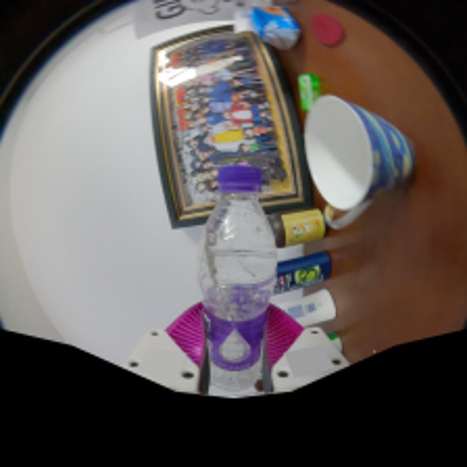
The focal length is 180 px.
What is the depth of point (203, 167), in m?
0.40
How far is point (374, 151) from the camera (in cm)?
7.7
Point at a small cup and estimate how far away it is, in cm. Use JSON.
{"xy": [353, 155], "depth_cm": 10.5}
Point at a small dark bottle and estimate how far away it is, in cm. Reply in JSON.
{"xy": [288, 230], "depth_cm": 33.4}
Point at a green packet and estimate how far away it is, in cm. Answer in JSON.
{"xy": [309, 86], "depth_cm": 21.4}
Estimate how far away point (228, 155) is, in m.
0.39
